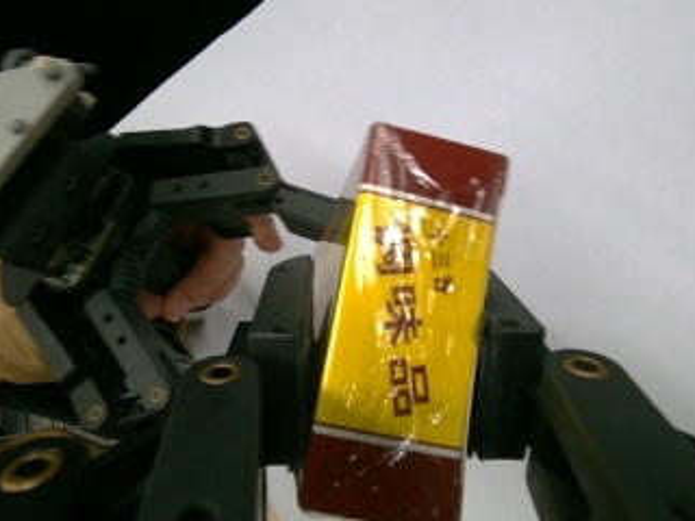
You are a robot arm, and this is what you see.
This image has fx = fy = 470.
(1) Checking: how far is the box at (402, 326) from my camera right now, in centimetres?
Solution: Roughly 7.8 centimetres
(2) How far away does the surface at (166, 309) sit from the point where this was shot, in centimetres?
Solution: Roughly 21.8 centimetres
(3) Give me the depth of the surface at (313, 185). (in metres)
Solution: Roughly 0.346 metres
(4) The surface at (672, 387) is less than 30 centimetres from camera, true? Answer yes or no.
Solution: Yes
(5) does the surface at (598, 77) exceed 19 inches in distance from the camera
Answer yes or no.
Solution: No
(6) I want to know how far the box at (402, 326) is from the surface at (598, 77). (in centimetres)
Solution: Roughly 29.9 centimetres
